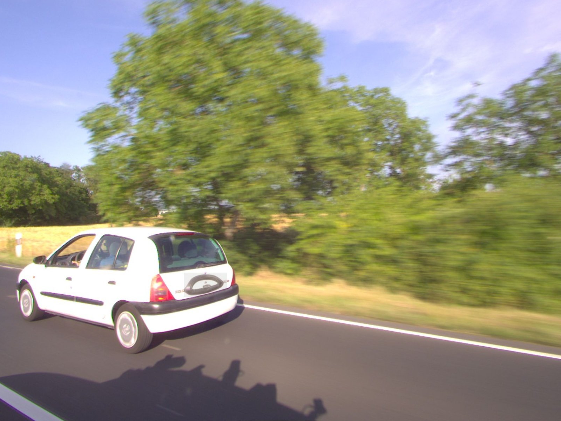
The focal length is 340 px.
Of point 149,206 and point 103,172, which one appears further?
point 149,206

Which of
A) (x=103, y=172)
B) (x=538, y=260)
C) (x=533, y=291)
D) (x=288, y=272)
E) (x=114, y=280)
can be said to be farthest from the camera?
(x=288, y=272)

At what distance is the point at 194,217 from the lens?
11507 millimetres

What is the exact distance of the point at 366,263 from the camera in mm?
8732

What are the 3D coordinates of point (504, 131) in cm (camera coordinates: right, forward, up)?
(1002, 1556, 342)

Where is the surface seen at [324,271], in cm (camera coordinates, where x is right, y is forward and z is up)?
(119, 939, -159)

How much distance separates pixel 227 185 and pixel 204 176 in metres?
1.07

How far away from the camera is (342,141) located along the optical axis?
10.8m

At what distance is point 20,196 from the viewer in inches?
1852

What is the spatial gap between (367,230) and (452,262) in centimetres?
290

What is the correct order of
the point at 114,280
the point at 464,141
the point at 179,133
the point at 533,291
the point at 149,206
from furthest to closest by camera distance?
the point at 464,141, the point at 149,206, the point at 179,133, the point at 533,291, the point at 114,280

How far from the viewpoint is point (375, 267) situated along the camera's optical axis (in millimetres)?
8631

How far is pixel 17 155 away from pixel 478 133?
5653cm

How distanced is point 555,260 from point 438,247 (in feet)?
6.55

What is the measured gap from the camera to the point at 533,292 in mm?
6088

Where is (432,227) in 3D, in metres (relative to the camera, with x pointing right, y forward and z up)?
(3.52, 8.01, -0.39)

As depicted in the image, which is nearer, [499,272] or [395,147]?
[499,272]

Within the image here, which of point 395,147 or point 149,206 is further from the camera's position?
point 395,147

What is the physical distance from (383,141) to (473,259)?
19.0m

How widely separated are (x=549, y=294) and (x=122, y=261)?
23.1 ft

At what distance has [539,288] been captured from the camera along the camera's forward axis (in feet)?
20.3

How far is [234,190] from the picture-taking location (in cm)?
871

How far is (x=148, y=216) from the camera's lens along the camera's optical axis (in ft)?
51.3
